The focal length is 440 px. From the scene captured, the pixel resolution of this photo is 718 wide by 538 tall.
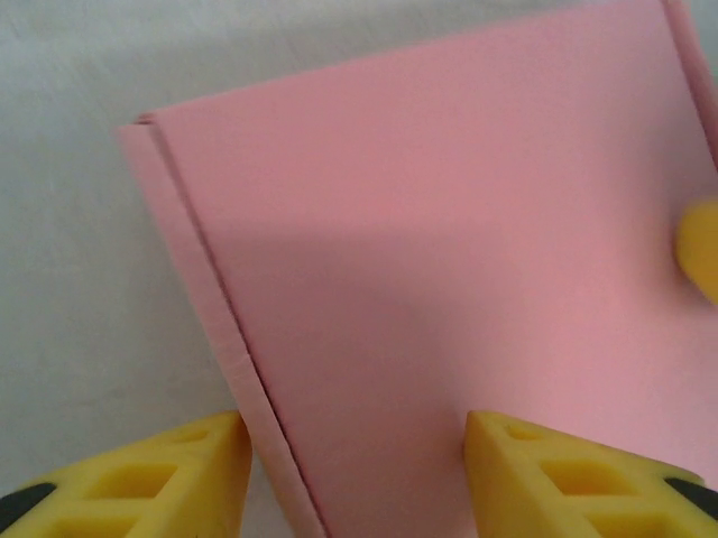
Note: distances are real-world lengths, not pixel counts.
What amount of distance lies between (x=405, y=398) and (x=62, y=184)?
0.317 ft

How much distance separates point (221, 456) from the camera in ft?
0.249

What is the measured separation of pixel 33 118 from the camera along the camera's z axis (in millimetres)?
106

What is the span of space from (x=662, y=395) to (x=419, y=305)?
0.075 metres

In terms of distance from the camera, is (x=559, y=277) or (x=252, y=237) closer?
(x=252, y=237)

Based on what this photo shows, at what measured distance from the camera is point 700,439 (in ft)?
0.387

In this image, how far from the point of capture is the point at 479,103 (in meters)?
0.100

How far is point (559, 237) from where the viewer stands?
10.5 centimetres

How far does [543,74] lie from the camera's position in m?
0.108

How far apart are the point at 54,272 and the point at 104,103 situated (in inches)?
1.76

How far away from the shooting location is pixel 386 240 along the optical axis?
0.089 metres

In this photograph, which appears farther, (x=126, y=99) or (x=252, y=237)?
(x=126, y=99)

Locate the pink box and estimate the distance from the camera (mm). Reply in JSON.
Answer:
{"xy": [449, 248], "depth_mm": 95}

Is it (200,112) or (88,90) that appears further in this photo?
(88,90)

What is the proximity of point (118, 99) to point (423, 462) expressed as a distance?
11.5cm

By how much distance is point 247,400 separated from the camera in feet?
0.265

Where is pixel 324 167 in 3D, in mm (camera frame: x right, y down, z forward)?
(-5, -20, 86)

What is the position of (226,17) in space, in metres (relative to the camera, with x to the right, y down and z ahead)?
(-0.036, -0.072, 0.124)
